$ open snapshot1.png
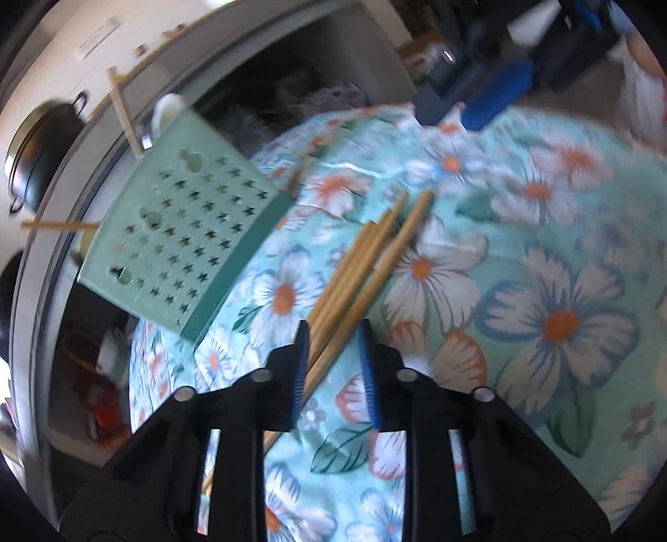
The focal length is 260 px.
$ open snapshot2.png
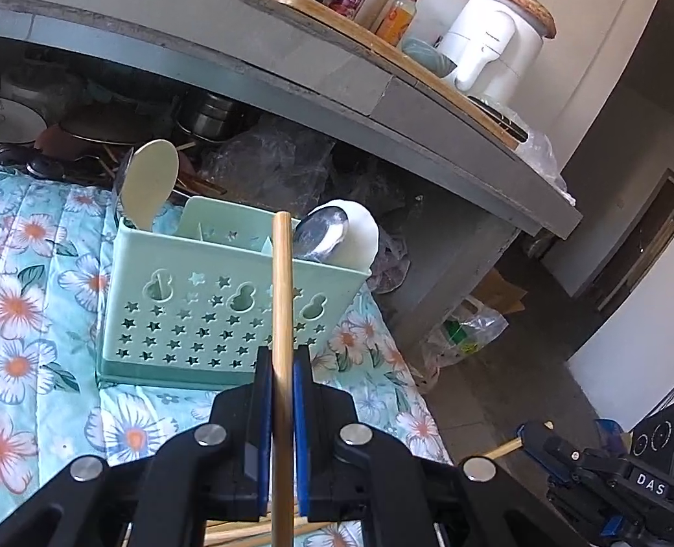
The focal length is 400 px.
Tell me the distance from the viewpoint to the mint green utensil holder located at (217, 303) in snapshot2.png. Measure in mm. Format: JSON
{"result_mm": 263}
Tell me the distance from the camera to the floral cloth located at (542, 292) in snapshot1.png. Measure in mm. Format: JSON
{"result_mm": 80}
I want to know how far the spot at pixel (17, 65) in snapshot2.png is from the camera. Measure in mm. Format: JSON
{"result_mm": 513}
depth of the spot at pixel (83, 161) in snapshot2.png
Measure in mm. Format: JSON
{"result_mm": 505}
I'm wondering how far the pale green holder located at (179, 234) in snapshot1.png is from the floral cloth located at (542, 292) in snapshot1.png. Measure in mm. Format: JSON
{"result_mm": 245}
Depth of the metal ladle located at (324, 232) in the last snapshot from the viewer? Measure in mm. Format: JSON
{"result_mm": 280}
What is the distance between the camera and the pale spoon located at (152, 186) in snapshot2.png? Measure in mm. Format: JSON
{"result_mm": 258}
